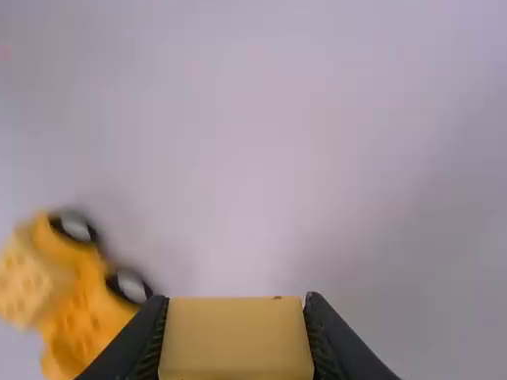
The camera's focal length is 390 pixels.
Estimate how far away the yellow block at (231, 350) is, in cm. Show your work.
Actual span ≈ 3.0 cm
Edge pixels: (162, 350), (309, 350)
Span in the image = 309 − 162 = 147 px
Distance = focal length × actual span ÷ span in the image = 390 × 3.0 ÷ 147 = 8.0 cm
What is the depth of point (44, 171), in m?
0.24
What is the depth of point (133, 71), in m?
0.23
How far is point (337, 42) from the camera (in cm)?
18.8
